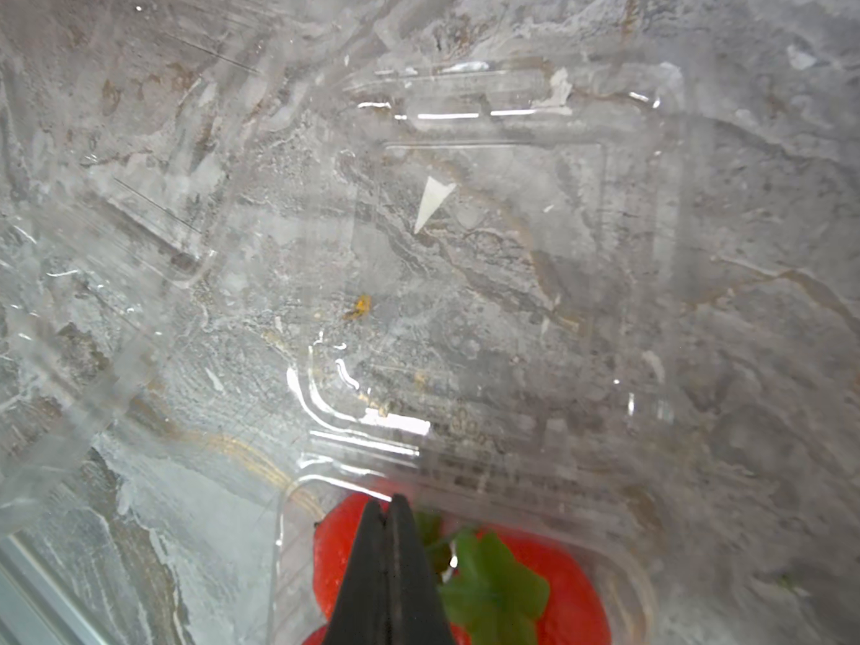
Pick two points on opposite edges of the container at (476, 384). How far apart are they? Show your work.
True size ≈ 11.9 cm
Edges: (303, 350), (663, 366)
Apparent size = √((663 − 303)² + (366 − 350)²) = 360 px
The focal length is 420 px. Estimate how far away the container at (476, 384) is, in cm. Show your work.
Distance from the camera = focal length × true size ÷ apparent size = 420 × 11.9 ÷ 360 = 13.9 cm
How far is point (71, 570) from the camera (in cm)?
19.8
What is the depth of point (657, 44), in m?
0.12
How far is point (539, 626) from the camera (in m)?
0.10
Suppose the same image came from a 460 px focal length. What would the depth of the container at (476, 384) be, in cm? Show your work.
Distance from the camera = focal length × true size ÷ apparent size = 460 × 11.9 ÷ 360 = 15.2 cm
